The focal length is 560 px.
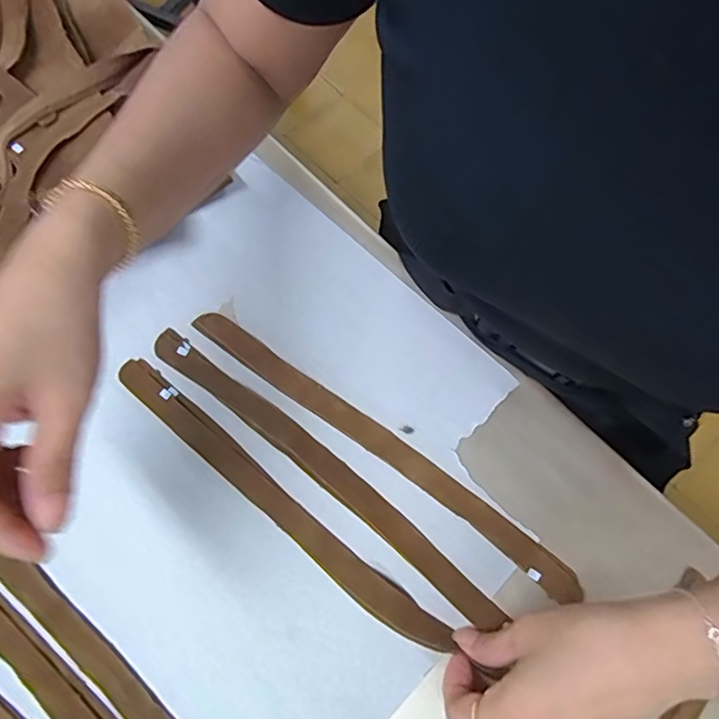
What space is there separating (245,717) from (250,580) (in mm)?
77

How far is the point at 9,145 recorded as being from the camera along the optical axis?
1.350 feet

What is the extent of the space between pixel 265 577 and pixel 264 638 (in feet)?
0.116

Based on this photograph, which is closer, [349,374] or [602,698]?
[602,698]

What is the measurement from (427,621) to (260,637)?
4.12 inches

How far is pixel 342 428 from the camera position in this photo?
392mm

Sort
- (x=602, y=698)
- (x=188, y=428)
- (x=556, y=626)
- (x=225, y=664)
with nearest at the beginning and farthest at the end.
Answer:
(x=602, y=698) < (x=556, y=626) < (x=225, y=664) < (x=188, y=428)

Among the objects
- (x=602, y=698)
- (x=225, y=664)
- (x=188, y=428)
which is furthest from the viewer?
(x=188, y=428)

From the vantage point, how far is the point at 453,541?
0.365 meters

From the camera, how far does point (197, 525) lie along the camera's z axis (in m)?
0.370

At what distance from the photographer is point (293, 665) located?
0.343 m

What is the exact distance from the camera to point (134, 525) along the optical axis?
36.8 centimetres

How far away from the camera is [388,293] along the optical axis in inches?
16.93

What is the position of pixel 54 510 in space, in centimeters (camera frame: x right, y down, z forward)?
(-13.1, 6.5, 24.0)

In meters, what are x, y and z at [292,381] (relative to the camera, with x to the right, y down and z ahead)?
(-0.048, 0.016, 0.402)

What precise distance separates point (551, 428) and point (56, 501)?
303 mm

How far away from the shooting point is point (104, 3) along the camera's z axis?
0.509 meters

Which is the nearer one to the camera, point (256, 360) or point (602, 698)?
point (602, 698)

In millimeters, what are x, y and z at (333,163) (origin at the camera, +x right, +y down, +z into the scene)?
(-62, -470, 1342)

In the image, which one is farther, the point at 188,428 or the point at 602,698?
the point at 188,428

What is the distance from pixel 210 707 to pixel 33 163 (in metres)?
0.389

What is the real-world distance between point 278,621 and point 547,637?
0.165m

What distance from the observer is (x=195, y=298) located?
0.430m
